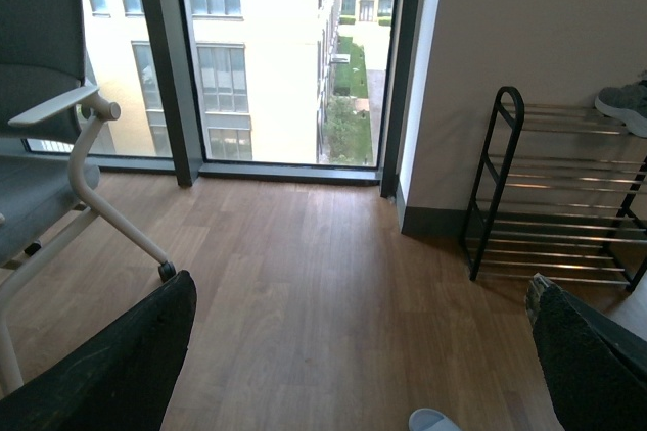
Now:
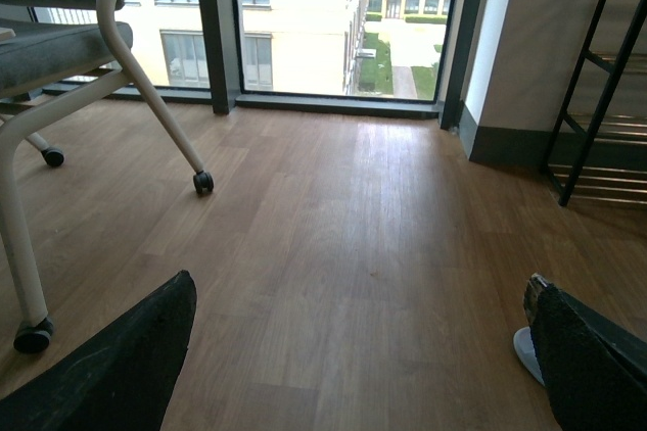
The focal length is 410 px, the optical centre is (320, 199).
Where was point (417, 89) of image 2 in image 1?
hidden
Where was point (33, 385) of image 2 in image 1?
on the gripper
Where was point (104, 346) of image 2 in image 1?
on the gripper
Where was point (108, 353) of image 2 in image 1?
on the gripper
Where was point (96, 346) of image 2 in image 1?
on the gripper
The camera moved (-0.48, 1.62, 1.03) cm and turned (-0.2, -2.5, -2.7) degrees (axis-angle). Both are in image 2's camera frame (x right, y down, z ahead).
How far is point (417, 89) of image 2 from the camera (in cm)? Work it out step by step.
Same point in image 1: hidden, so can't triangulate
Depth ≈ 158.0 cm
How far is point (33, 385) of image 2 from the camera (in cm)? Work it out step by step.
Same point in image 1: it moves with the camera, so can't triangulate
Depth ≈ 6.3 cm
